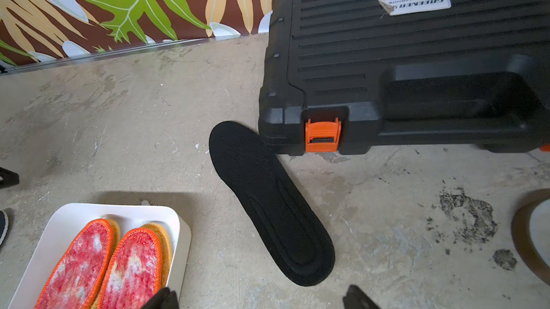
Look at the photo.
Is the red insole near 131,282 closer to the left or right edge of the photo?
Left.
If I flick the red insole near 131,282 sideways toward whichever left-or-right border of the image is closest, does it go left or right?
Left.
